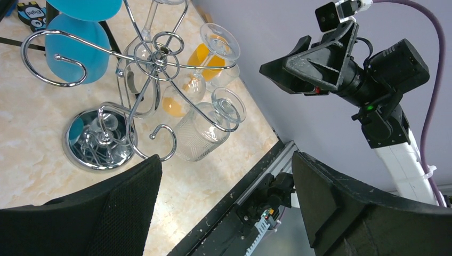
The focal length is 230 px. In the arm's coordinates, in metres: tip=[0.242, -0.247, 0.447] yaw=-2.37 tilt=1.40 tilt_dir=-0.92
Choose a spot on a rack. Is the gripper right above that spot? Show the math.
Rack: at (93, 153)
Spot straight below the gripper: (105, 220)
Offset right in the picture ≈ -0.055 m
Offset up in the picture ≈ 0.124 m
Picture right, in the arm's axes = (cos(yaw), sin(yaw)) = (cos(-2.37), sin(-2.37)) = (-0.717, -0.697)
Picture up, in the arm's axes = (-sin(yaw), cos(yaw)) = (0.697, -0.717)
Move = offset right × picture right + offset up × picture up = -0.055 × (-0.717, -0.697) + 0.124 × (0.697, -0.717) = (0.126, -0.051) m
New position = tip + move = (0.242, -0.247) + (0.126, -0.051) = (0.368, -0.298) m
Length of the move = √(0.126² + (-0.051)²) = 0.136 m
Lined up (within 0.02 m)? 0.136 ≥ 0.02, so no
